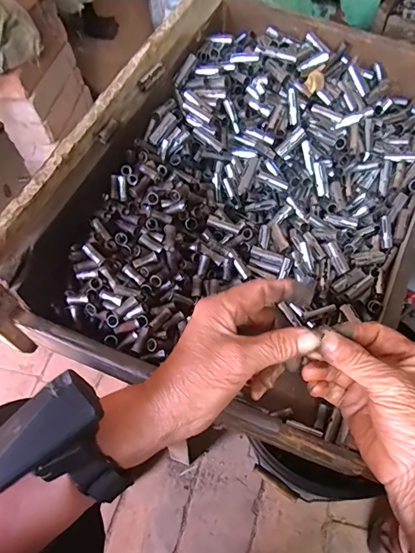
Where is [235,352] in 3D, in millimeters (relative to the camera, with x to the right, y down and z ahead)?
(18, 50, 262)

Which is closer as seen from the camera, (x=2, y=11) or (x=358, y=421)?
(x=358, y=421)

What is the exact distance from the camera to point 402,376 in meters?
0.259

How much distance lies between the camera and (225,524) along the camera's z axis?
0.667 meters

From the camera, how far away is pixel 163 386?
10.49 inches

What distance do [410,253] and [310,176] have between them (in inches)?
5.72

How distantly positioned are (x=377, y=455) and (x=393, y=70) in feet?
1.593

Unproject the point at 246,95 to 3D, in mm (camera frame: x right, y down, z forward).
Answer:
(47, -209, 512)

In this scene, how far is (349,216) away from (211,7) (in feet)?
1.039

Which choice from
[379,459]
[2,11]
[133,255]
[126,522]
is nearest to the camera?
[379,459]

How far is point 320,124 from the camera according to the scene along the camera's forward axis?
0.498 meters

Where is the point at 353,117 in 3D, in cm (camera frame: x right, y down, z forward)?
(17.4, -18.5, 50.6)

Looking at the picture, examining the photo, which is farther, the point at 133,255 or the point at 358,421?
the point at 133,255

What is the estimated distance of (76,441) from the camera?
0.234m

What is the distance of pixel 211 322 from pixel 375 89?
0.409m

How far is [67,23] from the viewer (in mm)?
1107

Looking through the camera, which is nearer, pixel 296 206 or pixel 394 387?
pixel 394 387

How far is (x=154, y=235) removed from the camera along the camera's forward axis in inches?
17.15

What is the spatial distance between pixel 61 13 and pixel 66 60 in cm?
9.9

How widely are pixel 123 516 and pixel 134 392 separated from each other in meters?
0.539

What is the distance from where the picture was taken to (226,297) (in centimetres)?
29.2

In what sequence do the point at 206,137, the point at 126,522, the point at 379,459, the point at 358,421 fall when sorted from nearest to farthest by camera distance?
the point at 379,459 → the point at 358,421 → the point at 206,137 → the point at 126,522

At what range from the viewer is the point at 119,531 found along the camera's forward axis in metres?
0.672
